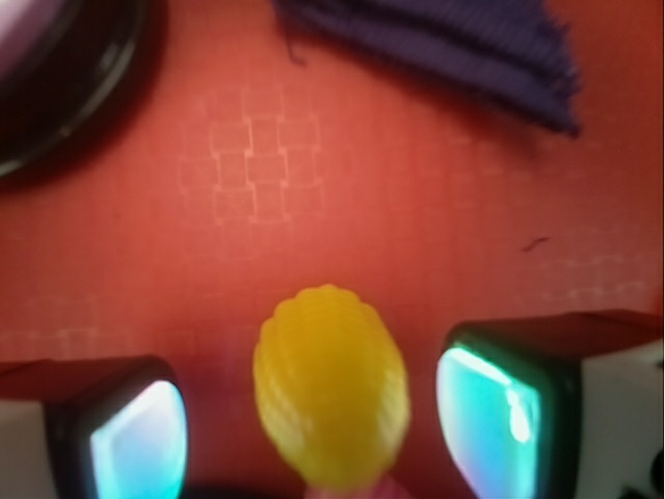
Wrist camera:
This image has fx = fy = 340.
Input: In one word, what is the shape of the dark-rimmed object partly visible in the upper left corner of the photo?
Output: Round
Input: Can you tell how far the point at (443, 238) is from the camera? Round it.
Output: 9 cm
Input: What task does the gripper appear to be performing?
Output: The gripper appears to be positioning itself to grasp the yellow, corn-like object.
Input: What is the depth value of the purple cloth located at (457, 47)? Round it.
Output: 7 cm
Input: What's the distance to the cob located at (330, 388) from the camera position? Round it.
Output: 6 cm
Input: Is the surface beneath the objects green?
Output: No, it is red.
